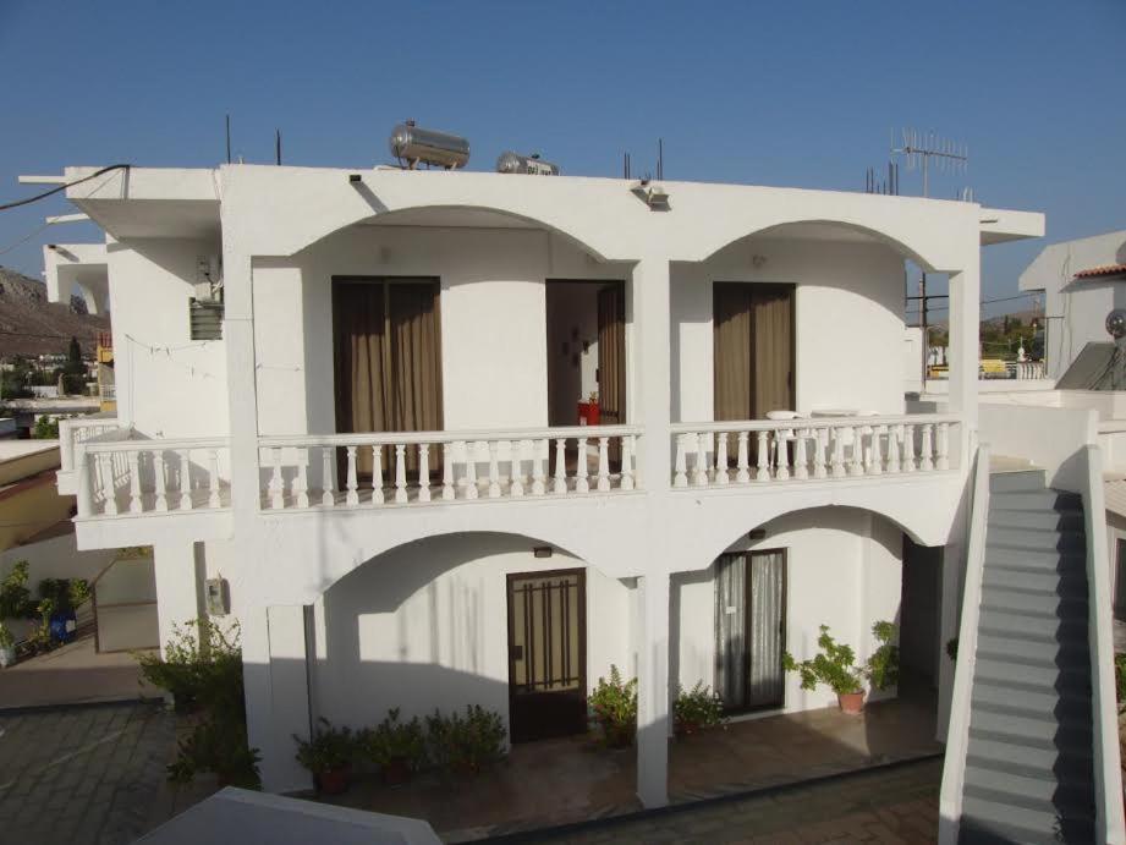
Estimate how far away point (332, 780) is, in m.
8.383
